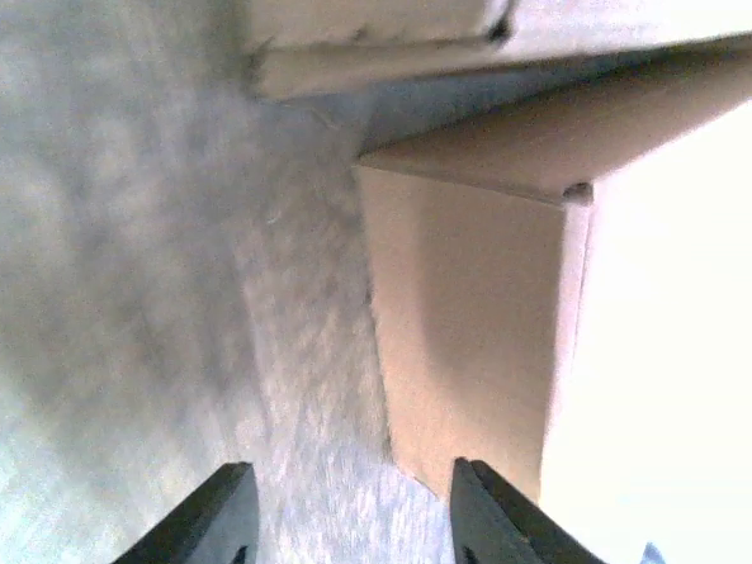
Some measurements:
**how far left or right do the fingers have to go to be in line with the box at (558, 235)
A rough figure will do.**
3 cm right.

